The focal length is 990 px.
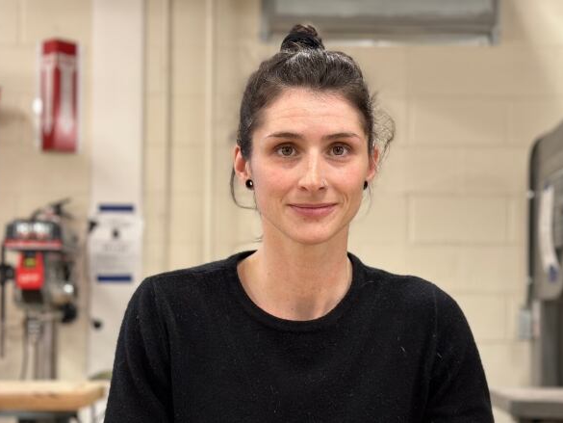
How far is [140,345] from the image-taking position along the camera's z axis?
1375 millimetres

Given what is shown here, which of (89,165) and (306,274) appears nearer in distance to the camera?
(306,274)

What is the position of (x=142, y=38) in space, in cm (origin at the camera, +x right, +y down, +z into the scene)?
(-57, -72, 414)

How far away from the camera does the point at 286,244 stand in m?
1.37

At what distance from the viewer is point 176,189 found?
163 inches

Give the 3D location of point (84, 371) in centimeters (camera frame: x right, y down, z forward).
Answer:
(-80, 65, 407)

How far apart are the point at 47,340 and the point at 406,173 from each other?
61.4 inches

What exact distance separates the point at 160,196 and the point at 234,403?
9.33 ft

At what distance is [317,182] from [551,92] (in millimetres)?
2967

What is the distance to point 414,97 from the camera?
4.06 metres

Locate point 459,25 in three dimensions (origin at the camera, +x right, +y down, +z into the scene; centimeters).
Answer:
(71, -74, 397)

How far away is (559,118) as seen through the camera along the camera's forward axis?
4015 millimetres

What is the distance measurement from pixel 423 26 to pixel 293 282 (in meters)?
2.79

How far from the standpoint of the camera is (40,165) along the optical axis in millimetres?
4136

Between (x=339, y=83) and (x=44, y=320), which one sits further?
(x=44, y=320)

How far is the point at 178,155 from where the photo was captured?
4.13 meters

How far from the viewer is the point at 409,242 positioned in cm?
406

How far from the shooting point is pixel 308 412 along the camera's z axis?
52.2 inches

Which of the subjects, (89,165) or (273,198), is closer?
(273,198)

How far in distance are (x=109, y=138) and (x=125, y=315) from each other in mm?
2804

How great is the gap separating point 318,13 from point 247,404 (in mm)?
2827
